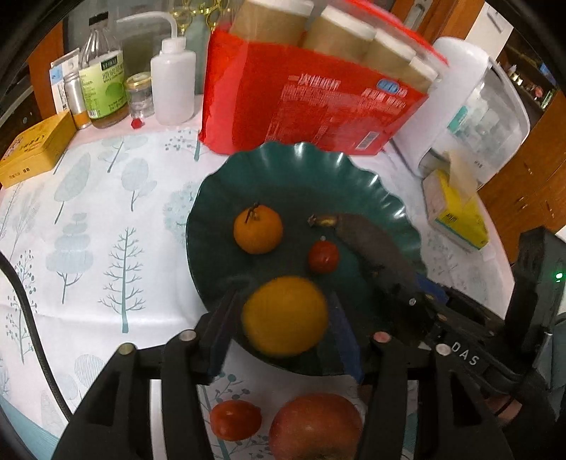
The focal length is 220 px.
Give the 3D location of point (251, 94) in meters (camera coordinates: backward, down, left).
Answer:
(-0.164, -0.131, 0.027)

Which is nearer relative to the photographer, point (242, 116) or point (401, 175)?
point (242, 116)

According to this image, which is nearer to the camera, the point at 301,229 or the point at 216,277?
the point at 216,277

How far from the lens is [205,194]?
0.18m

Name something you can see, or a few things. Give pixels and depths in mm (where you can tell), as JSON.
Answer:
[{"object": "small glass jar", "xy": [139, 96]}, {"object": "white appliance", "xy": [470, 105]}, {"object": "green-labelled bottle", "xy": [104, 81]}, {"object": "apple", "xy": [314, 426]}, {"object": "yellow tin", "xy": [35, 148]}, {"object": "small red tomato", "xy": [235, 419], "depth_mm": 105}]

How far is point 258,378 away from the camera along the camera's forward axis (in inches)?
5.69

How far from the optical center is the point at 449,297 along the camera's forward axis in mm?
150

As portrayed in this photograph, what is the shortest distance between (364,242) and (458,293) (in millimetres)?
110

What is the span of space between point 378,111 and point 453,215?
18.6cm

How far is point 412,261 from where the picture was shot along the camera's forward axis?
0.694 feet

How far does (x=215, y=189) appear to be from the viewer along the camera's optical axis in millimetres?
191

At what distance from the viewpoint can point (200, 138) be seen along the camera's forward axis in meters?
0.24

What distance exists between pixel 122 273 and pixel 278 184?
0.18 meters

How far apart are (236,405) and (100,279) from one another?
0.16m

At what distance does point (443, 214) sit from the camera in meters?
0.26

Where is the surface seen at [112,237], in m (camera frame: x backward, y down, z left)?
(-0.163, -0.002, 0.163)

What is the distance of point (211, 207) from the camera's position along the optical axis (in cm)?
18.3

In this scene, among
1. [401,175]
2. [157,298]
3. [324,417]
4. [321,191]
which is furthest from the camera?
[401,175]
